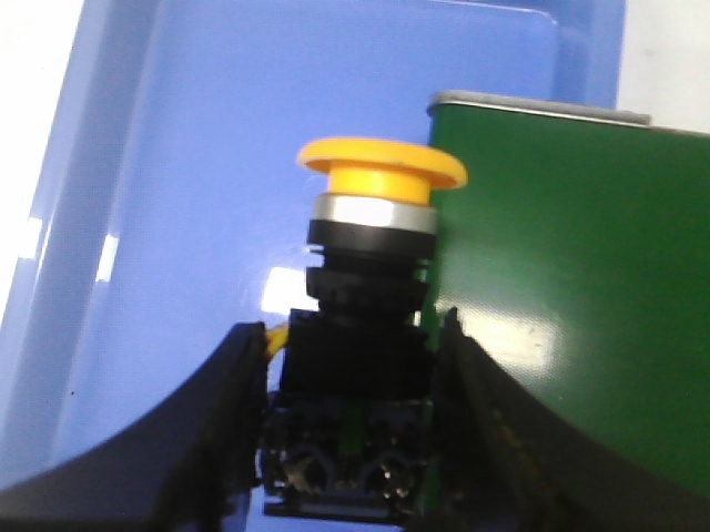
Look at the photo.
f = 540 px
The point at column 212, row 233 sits 28.8 centimetres from the camera.
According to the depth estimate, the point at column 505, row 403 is 8.9 centimetres from the camera.
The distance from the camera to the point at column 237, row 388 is 9.2 centimetres.
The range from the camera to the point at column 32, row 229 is 26.1 centimetres.
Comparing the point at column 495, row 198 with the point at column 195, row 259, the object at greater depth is the point at column 195, row 259.
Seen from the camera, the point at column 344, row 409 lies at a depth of 11.5 centimetres.
